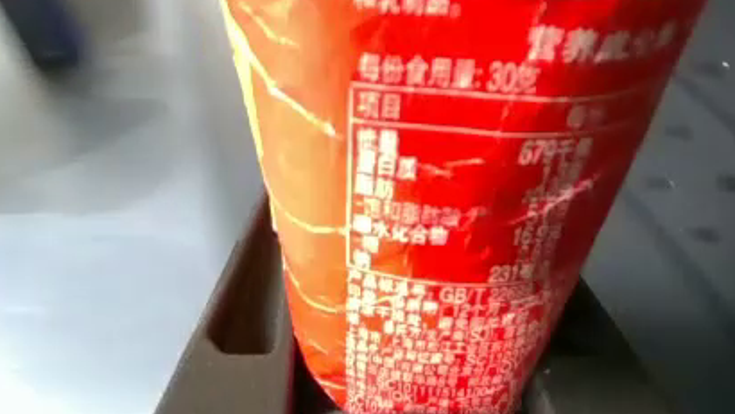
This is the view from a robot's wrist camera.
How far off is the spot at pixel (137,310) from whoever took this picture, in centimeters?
21.6 centimeters
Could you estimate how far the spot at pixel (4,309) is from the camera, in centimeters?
22.2 centimeters
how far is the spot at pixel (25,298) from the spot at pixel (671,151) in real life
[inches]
9.4 inches
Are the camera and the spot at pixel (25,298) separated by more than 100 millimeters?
yep
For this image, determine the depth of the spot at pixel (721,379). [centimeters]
18.2 centimeters
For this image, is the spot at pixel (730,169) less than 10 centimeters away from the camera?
nope
